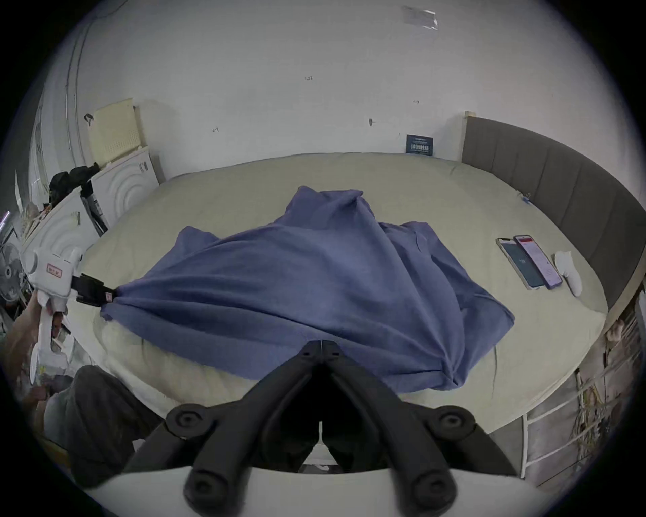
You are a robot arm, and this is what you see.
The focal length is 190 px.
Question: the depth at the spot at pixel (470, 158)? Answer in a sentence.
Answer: The spot at pixel (470, 158) lies at roughly 0.760 meters from the camera.

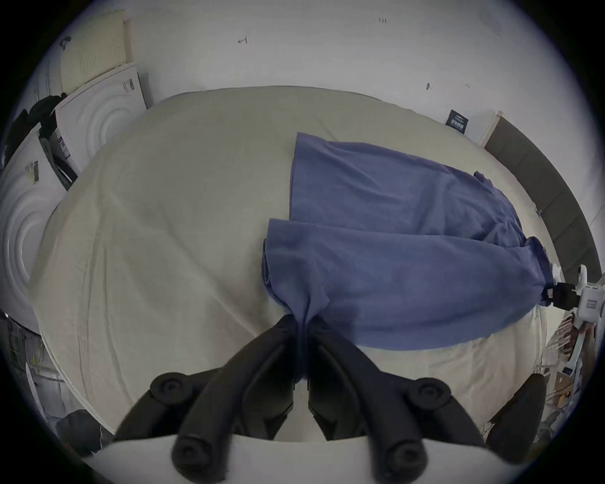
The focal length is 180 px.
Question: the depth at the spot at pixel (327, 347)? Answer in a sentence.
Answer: The spot at pixel (327, 347) lies at roughly 0.075 meters from the camera.

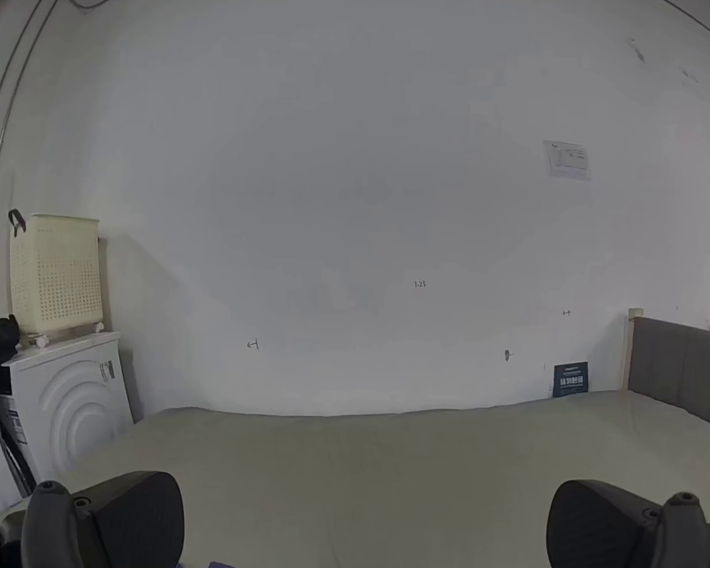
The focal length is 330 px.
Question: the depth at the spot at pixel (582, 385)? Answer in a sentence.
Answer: The spot at pixel (582, 385) lies at roughly 1.103 meters from the camera.

